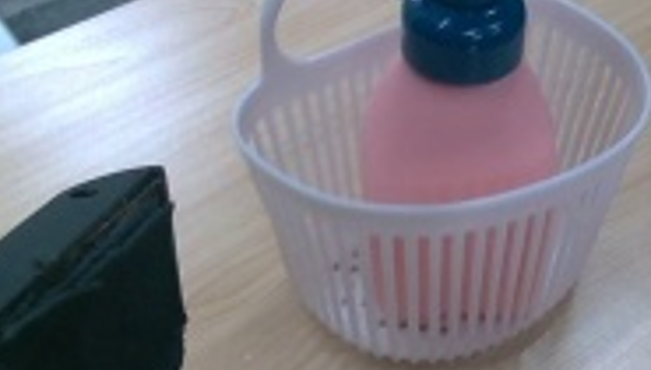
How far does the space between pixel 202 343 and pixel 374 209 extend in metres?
0.121

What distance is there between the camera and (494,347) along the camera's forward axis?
292 mm

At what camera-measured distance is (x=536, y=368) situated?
0.929 ft

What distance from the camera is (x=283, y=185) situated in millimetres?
235

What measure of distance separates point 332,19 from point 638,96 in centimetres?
23.5

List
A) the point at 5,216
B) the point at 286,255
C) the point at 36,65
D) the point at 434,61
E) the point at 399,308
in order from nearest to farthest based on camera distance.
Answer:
the point at 434,61
the point at 399,308
the point at 286,255
the point at 5,216
the point at 36,65

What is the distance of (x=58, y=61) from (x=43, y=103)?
0.115 ft

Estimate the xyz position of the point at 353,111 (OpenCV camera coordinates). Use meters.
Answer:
(0.012, -0.028, 0.293)

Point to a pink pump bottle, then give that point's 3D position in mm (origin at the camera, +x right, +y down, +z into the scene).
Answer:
(466, 121), at (43, -19, 227)

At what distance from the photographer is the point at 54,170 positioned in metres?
0.385

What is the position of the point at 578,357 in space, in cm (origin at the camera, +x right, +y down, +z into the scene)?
(9.8, 6.7, 28.4)

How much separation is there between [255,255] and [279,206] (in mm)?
91

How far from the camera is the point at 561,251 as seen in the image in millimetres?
258

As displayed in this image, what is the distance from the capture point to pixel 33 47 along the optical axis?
45.5cm

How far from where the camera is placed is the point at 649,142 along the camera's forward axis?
0.358 metres

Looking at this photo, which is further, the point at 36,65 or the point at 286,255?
the point at 36,65

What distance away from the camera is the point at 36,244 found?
8.2 centimetres

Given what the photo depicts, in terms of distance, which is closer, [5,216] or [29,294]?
[29,294]
